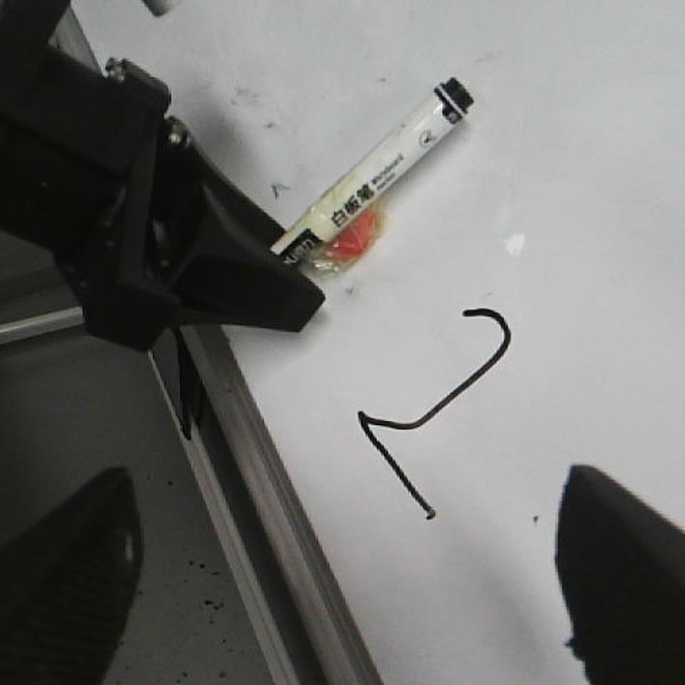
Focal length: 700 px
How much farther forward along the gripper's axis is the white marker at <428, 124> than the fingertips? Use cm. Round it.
17 centimeters
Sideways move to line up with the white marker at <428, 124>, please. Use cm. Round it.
3 centimeters to the right
